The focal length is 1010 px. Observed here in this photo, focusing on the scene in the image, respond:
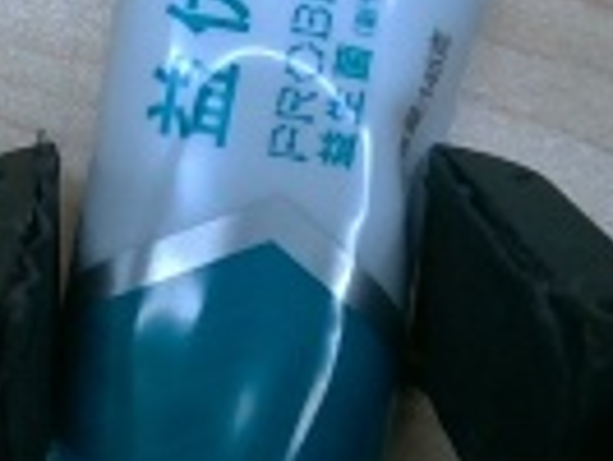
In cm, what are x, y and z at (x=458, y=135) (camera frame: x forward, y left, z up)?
(11.5, -1.6, 1.1)

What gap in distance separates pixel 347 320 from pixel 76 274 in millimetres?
26

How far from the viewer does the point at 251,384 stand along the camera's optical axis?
9.3cm

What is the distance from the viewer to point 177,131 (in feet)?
0.31

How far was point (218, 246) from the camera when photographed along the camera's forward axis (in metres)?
0.09

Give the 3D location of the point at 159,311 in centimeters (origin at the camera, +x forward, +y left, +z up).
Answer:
(9.2, 1.4, -0.7)

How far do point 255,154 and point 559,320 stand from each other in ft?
0.11

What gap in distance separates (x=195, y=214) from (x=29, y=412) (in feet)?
0.09

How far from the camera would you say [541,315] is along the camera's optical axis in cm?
7.3

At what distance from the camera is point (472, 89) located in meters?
0.12

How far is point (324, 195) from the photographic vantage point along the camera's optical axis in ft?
0.31

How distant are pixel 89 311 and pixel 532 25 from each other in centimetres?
6.0

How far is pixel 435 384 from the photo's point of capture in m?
0.09

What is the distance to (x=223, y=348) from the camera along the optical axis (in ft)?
0.30

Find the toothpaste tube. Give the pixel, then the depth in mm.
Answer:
(269, 209), 94 mm
